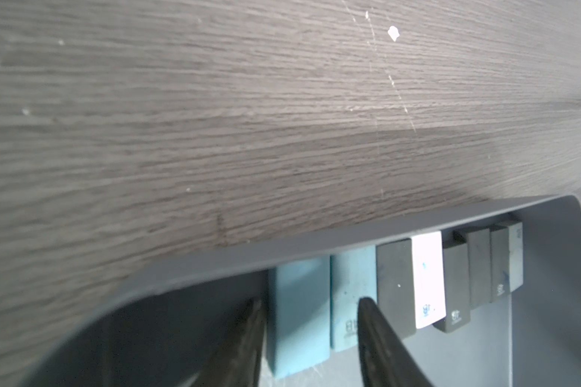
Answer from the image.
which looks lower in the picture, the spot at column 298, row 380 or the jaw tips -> The spot at column 298, row 380.
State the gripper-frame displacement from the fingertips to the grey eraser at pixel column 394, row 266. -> Right by 0.040 meters, up by 0.003 meters, forward by 0.020 meters.
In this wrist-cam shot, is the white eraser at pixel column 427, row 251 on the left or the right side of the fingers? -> Right.
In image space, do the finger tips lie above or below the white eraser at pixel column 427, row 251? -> Below.
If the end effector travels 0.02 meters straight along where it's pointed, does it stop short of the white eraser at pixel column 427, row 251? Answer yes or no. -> Yes.
